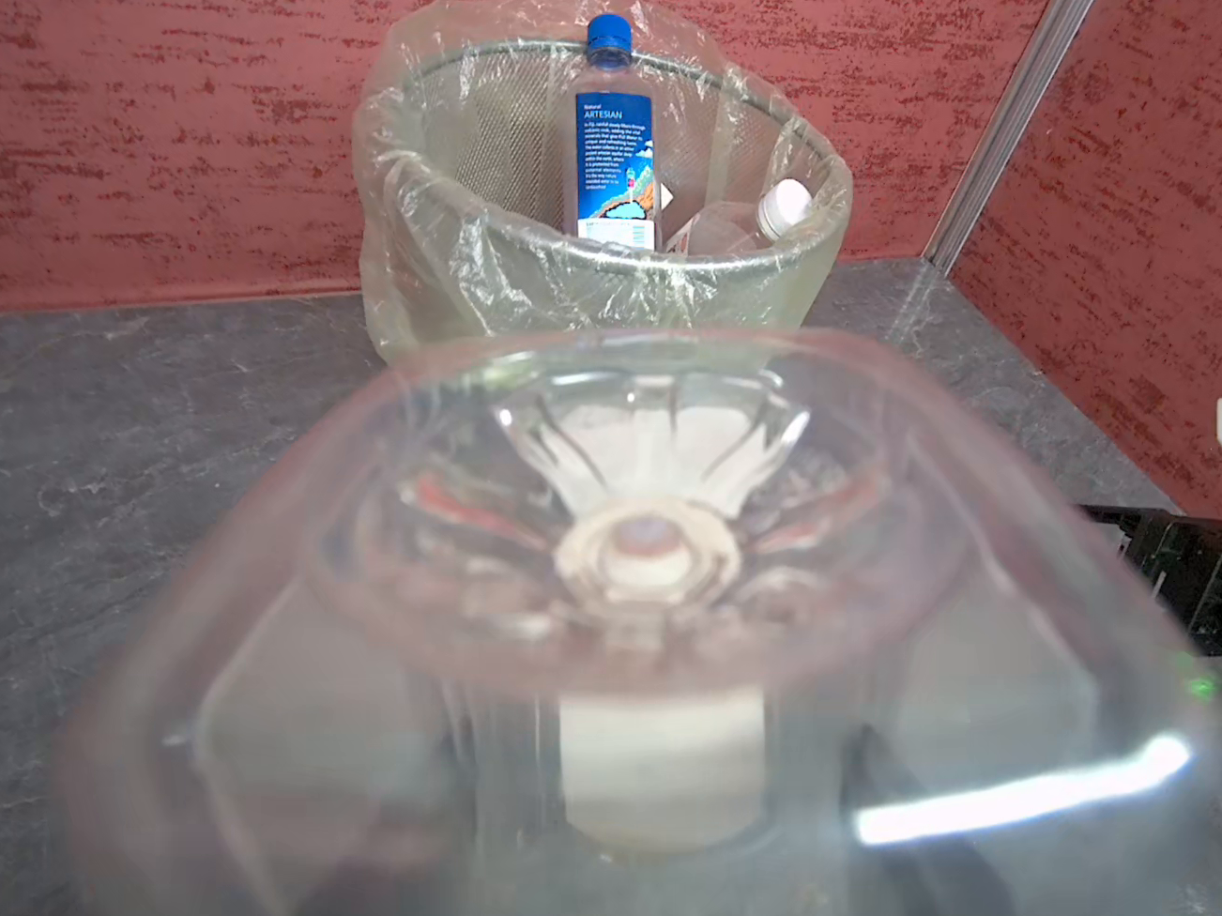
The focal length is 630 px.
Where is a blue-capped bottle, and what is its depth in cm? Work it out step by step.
Pixel: (606, 151)
Edge pixels: (564, 131), (653, 131)
Size in the image = 653 - 564 = 89 px
Physical size ≈ 5.6 cm
Depth = focal length * physical size / size in the image = 630 * 5.6 / 89 = 39.6 cm
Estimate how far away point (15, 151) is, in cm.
50.4
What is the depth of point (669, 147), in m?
0.477
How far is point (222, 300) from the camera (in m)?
0.615
